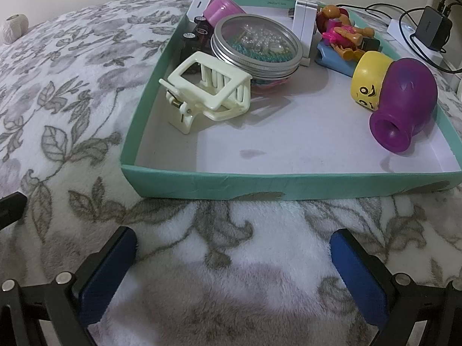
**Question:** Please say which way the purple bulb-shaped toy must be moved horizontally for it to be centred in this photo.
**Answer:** left

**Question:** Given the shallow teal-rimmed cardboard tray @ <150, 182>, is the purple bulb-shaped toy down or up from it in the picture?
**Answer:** up

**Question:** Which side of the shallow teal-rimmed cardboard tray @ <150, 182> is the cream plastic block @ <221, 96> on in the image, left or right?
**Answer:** right

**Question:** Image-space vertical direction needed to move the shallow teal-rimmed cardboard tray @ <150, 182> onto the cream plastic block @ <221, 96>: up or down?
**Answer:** up

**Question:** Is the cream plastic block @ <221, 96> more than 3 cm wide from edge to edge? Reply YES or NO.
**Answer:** YES

